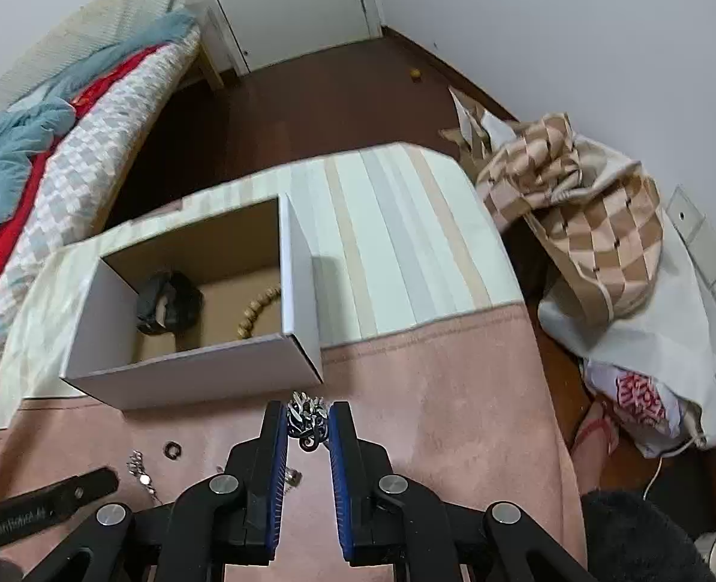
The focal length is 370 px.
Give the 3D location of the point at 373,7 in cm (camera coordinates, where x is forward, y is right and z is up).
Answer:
(177.5, 16.3, 173.0)

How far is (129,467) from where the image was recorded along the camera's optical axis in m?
0.22

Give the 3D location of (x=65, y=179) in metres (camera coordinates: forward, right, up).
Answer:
(0.543, -0.568, 0.239)

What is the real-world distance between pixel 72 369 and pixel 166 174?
142.3 centimetres

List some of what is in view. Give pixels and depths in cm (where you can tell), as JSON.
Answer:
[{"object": "black wristwatch", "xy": [166, 303], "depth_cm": 25.6}, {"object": "tan beaded bracelet", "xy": [257, 309]}, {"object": "bunched silver chain-link bracelet", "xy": [308, 423]}, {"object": "open white cardboard box", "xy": [202, 372], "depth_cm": 20.8}]

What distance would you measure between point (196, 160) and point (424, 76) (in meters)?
1.08

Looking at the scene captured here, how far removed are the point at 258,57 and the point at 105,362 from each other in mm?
2271

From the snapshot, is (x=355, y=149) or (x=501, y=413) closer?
(x=501, y=413)

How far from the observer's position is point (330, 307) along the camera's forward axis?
279mm

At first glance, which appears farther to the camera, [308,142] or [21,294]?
[308,142]

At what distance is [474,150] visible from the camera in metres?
0.76

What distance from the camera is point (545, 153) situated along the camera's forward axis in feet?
1.84

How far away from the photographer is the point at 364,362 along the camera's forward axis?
9.77 inches

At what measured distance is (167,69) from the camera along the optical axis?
1.04 meters

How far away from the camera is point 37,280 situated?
0.37 m

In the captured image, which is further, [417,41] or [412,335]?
[417,41]

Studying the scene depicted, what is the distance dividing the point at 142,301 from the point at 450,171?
287 mm

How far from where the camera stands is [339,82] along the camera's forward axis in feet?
5.16
